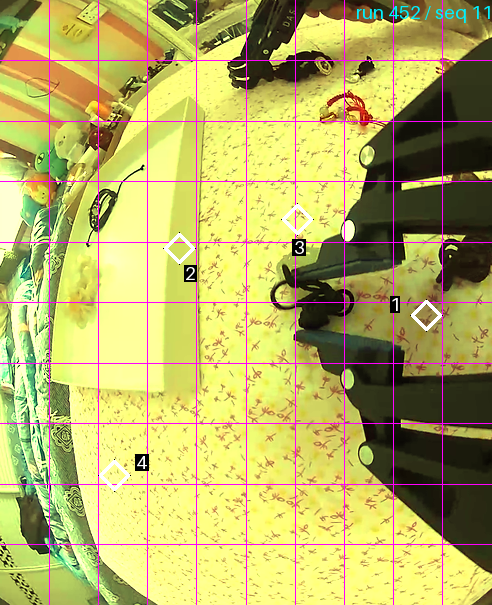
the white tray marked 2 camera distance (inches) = 7
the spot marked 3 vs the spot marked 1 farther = spot marked 3
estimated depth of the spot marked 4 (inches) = 8
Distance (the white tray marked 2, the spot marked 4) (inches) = 9
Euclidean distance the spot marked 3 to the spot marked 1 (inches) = 4
